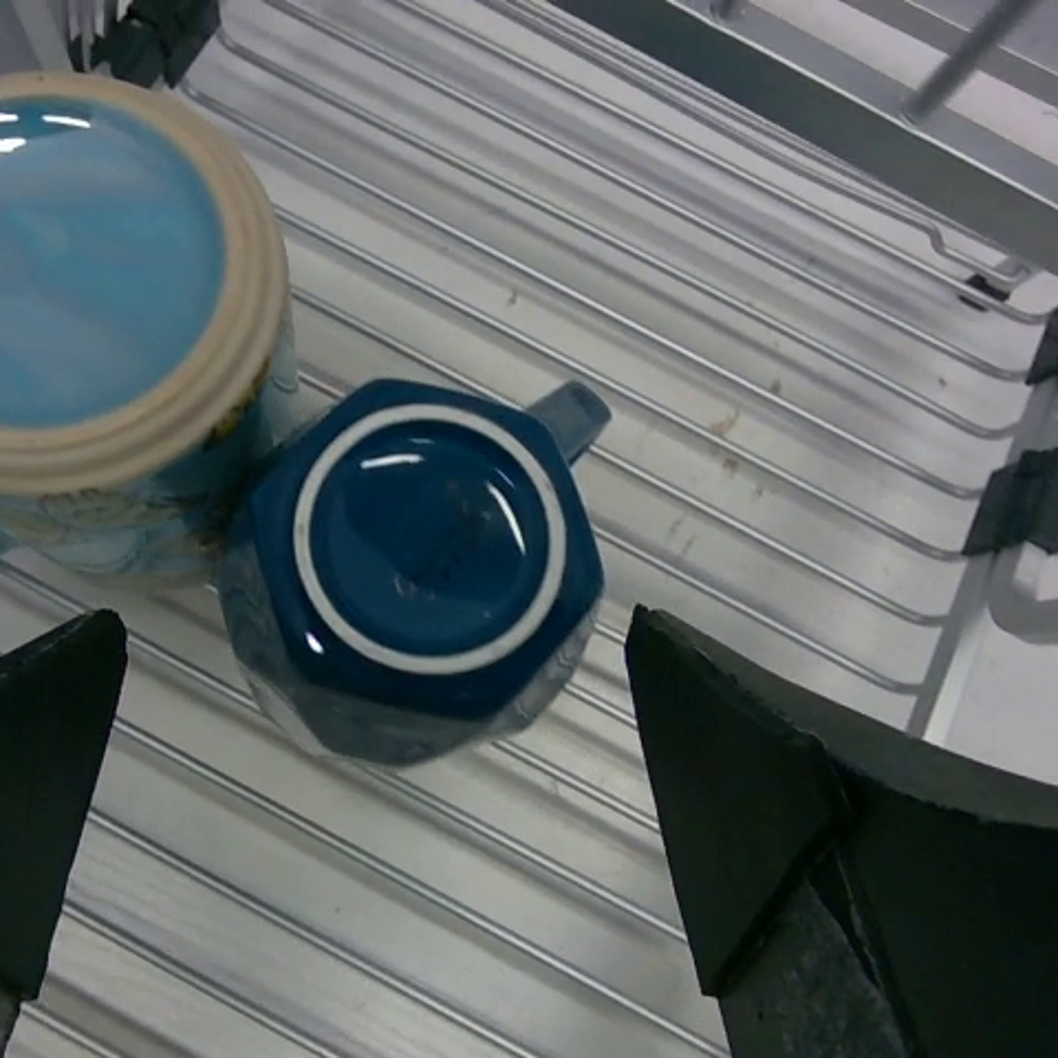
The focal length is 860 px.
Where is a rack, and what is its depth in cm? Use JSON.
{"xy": [521, 208], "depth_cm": 33.9}
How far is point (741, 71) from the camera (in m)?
0.118
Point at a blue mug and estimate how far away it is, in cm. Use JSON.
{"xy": [408, 578], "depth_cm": 14.3}
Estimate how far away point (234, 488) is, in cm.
18.0
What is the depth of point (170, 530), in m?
0.181
